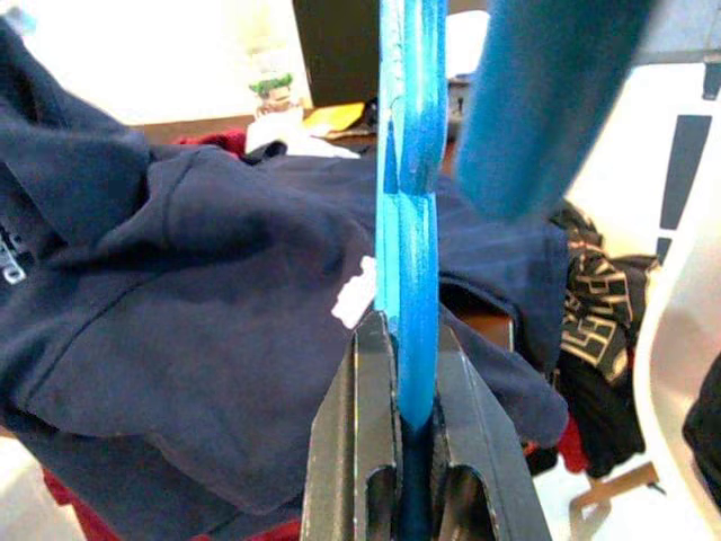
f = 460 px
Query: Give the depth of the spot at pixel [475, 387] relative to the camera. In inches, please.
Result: Approximately 3.1 inches.
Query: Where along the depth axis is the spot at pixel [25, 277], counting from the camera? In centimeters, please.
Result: Approximately 23.3 centimeters.
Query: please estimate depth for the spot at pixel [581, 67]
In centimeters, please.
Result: Approximately 6.0 centimeters.
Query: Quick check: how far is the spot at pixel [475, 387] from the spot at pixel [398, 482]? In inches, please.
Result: Approximately 0.9 inches.
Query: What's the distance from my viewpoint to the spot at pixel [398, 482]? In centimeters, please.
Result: Approximately 6.5 centimeters.
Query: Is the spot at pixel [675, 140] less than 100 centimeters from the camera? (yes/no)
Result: Yes.
